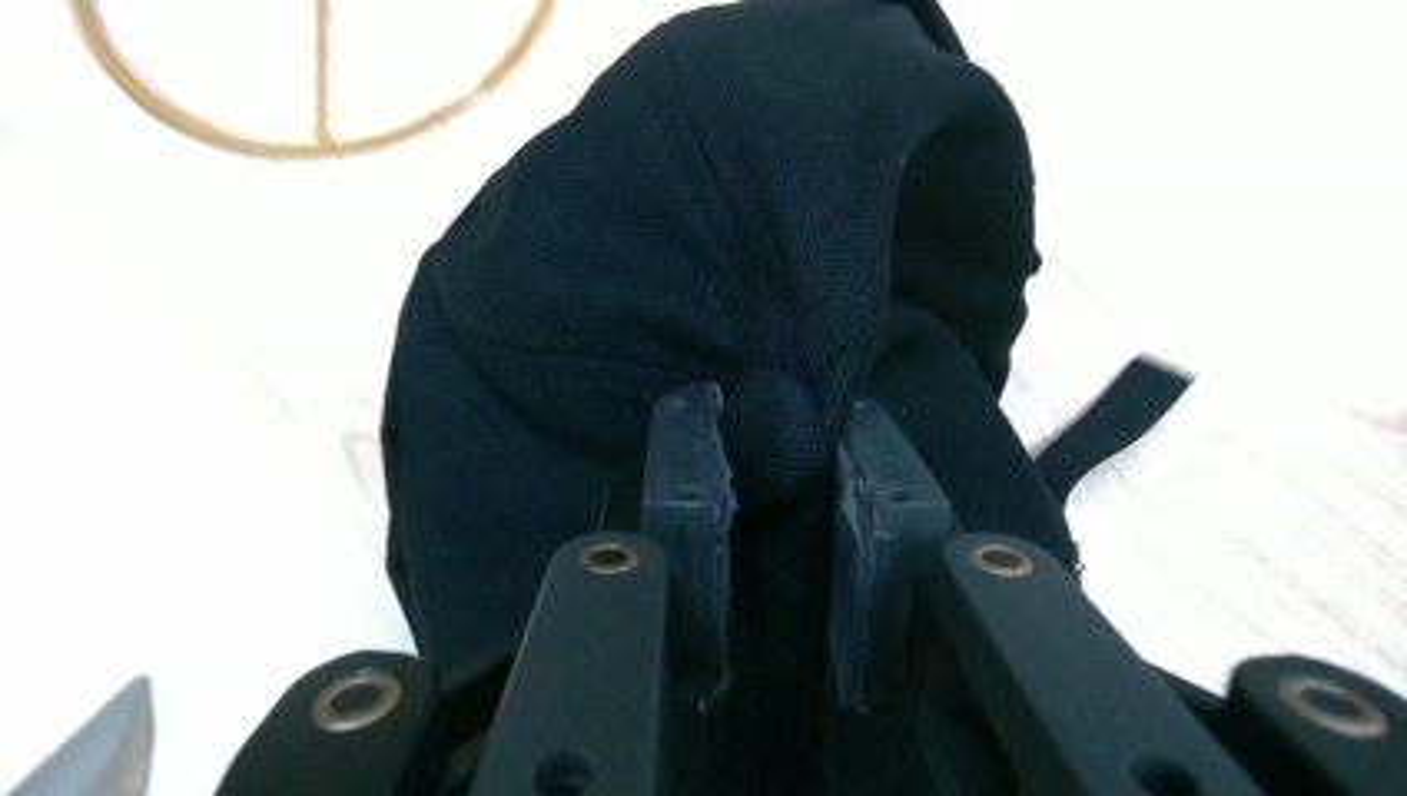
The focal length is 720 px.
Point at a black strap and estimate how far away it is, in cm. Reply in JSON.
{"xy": [1116, 412], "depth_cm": 21.5}
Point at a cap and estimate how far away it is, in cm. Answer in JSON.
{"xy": [715, 250], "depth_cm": 10.3}
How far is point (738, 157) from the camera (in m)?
0.10
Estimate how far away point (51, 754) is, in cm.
18.5
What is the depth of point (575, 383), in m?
0.12
